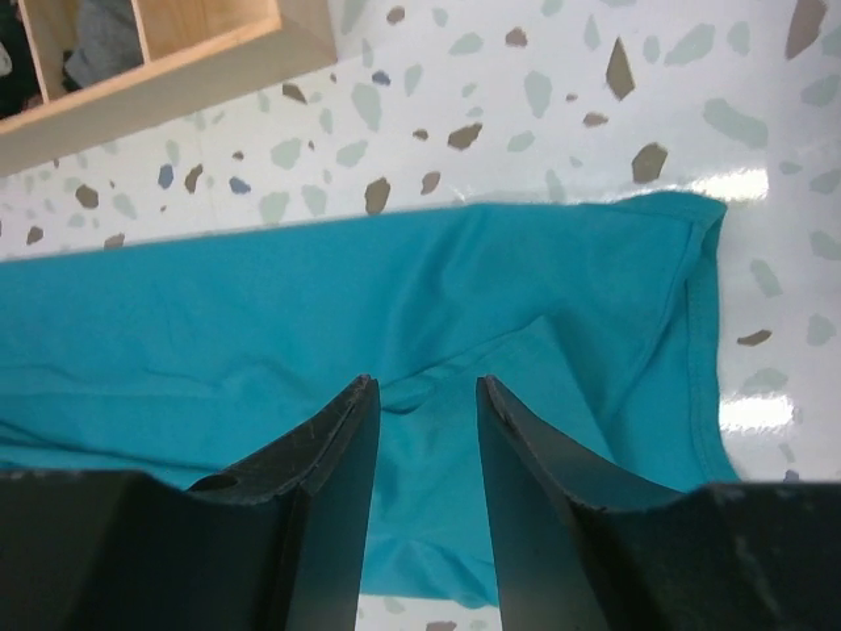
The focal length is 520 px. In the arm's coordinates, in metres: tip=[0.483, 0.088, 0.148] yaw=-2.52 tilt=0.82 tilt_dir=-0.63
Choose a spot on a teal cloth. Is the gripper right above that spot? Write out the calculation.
Teal cloth: pixel (164, 358)
Going straight down, the gripper lands at: (507, 332)
Error right in the picture ≈ -0.231 m
Error up in the picture ≈ -0.027 m
Picture right, in the arm's axes = (cos(yaw), sin(yaw)) = (cos(-2.52), sin(-2.52)) = (-0.813, -0.582)
Picture up, in the arm's axes = (-sin(yaw), cos(yaw)) = (0.582, -0.813)
Move = error right × picture right + error up × picture up = -0.231 × (-0.813, -0.582) + (-0.027) × (0.582, -0.813) = (0.172, 0.156) m
Goal = tip + move = (0.483, 0.088) + (0.172, 0.156) = (0.655, 0.244) m
Length of the move = √(0.172² + 0.156²) = 0.232 m
Lined up (within 0.02 m)? 0.232 ≥ 0.02, so no
